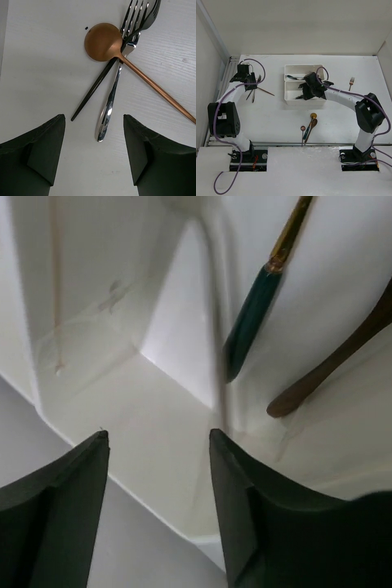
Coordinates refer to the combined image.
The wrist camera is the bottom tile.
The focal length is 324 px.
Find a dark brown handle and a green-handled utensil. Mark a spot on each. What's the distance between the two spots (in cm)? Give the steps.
Dark brown handle: pixel (349, 351), depth ≈ 15.2 cm
Green-handled utensil: pixel (251, 318), depth ≈ 16.3 cm
Difference in the image plane ≈ 4.8 cm
Depth difference = 16.3 − 15.2 = 1.1 cm
Straight-line distance = √(difference in the image plane² + depth difference²) = √(4.8² + 1.1²) = 4.9 cm
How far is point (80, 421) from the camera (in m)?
0.23
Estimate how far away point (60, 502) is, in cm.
8.0
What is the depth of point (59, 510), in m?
0.08
